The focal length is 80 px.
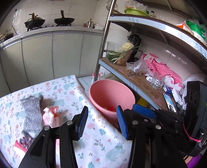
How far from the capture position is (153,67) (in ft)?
1.731

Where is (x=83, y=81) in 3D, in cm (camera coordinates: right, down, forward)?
(-29.8, -10.2, 120.0)

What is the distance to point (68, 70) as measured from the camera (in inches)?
40.55

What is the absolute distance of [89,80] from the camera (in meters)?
1.251

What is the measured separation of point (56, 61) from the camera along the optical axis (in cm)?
83.5

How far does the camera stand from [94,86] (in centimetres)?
39.3

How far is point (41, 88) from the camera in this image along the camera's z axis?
0.290 m

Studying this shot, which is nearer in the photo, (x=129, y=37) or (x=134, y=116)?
(x=134, y=116)

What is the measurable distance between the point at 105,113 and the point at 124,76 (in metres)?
0.294

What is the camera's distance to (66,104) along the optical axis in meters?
0.275

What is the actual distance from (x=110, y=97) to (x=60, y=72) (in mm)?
833

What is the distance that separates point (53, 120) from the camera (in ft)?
0.583

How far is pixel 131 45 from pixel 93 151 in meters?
0.651

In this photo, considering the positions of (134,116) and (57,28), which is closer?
(134,116)

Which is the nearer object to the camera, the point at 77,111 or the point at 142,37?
the point at 77,111

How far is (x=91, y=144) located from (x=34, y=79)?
1.060 meters

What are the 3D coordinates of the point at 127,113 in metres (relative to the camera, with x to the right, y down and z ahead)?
(0.046, 0.046, 0.135)
